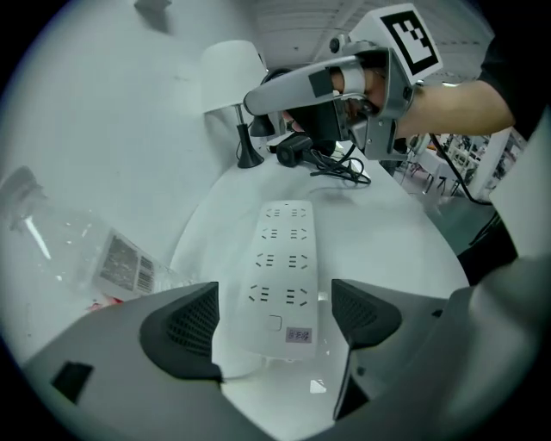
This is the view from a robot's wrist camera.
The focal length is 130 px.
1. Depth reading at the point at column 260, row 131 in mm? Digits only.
115
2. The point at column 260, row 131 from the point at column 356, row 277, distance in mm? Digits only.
214
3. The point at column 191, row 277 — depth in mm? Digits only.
188
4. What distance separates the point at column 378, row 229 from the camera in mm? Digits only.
195
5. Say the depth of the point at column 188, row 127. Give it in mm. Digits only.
250
